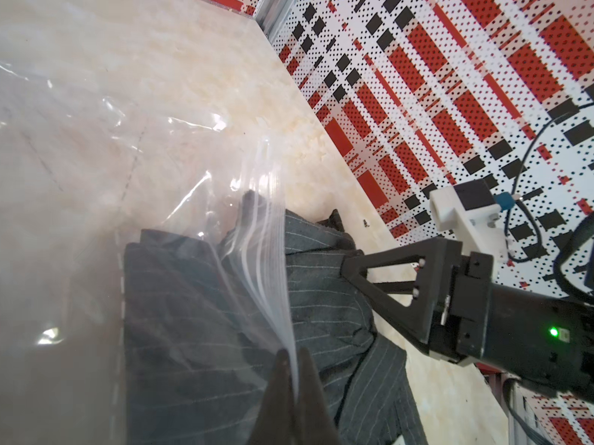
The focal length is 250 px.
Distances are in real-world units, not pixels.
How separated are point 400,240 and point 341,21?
1.224 ft

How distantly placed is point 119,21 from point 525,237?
553 mm

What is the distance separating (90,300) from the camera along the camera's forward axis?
0.452ft

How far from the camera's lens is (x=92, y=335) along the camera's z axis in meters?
0.133

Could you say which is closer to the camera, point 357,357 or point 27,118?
point 27,118

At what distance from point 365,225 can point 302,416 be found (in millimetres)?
309

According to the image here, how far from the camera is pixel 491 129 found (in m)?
0.353

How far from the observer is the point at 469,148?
37.3 cm

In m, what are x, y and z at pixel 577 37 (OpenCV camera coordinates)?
(0.313, -0.194, 0.286)

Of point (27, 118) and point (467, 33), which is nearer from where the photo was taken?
point (27, 118)

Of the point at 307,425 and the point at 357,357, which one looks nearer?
the point at 307,425

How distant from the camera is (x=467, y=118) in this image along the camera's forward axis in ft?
1.192

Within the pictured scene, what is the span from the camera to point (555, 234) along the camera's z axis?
0.347m

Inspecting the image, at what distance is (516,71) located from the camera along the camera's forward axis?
1.054ft

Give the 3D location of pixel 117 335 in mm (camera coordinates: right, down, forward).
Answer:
(-101, 59, 139)

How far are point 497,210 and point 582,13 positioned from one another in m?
0.259

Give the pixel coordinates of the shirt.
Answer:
[201,308]

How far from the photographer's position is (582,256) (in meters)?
0.338
